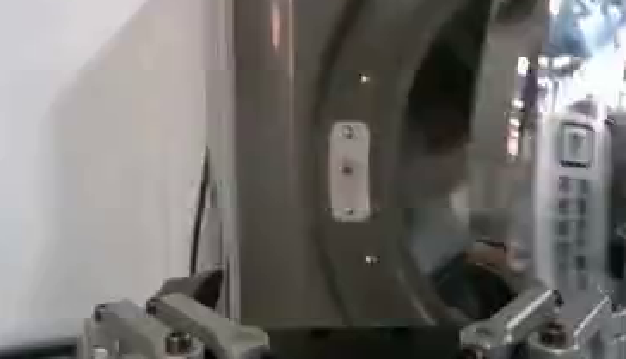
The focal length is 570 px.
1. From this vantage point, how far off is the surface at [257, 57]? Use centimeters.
around 45.6 centimeters
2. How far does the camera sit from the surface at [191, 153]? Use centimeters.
around 118.3 centimeters
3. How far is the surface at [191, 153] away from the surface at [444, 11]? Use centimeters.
around 79.1 centimeters
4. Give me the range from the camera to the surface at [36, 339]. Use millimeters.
around 1115 millimeters
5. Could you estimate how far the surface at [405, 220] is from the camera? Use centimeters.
around 51.2 centimeters
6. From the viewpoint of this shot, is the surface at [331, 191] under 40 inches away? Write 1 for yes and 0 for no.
1
